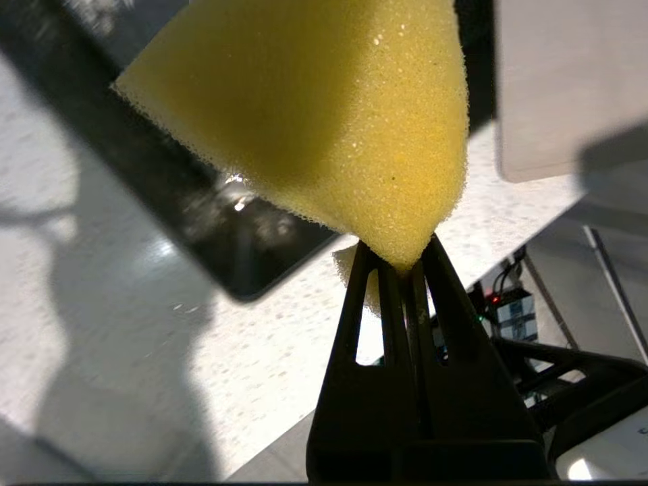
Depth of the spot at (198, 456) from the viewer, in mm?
About 323mm.
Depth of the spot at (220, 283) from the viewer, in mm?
About 302mm.
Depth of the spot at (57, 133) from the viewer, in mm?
About 254mm.
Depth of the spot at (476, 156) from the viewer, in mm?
About 314mm.
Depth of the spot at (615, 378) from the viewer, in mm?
About 476mm.
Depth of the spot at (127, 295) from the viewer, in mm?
About 284mm.
